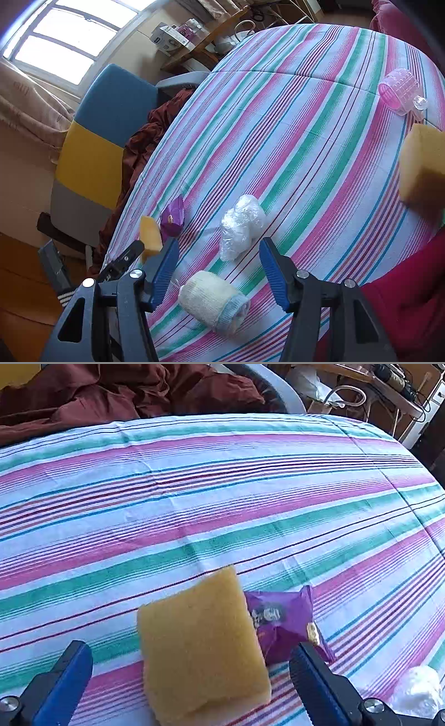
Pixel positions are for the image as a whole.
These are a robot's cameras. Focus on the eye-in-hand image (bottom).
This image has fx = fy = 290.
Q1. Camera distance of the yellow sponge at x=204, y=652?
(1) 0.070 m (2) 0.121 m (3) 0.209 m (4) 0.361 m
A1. 2

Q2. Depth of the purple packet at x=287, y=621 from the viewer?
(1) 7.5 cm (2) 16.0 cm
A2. 2

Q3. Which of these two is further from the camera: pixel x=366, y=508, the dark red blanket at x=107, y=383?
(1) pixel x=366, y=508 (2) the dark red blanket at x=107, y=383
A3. 2

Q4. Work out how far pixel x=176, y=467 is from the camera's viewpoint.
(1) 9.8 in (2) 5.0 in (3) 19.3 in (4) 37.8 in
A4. 1

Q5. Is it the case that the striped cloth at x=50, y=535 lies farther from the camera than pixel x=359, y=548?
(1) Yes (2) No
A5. 2

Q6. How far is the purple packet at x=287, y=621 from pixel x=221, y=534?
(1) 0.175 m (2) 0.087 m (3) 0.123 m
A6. 2

